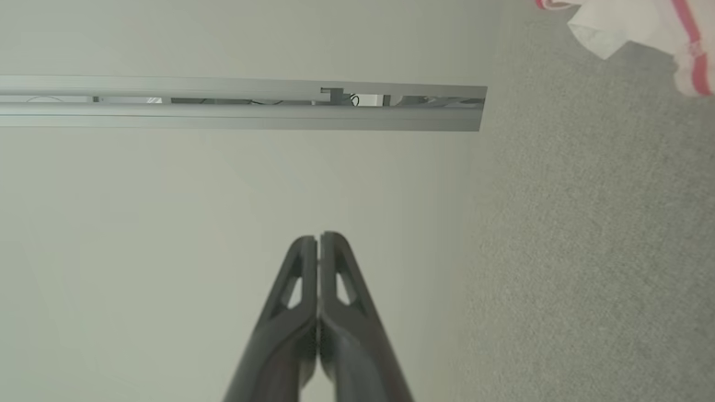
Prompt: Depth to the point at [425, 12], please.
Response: Somewhere near 25.7 in.

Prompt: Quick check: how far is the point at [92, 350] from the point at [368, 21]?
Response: ~30.6 in

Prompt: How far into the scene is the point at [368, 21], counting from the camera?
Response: 25.8 in or so.

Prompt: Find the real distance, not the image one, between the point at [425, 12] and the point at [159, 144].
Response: Just about 17.7 in.

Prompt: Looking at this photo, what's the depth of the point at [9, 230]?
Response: About 28.8 in.

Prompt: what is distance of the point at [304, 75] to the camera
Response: Approximately 26.7 in.

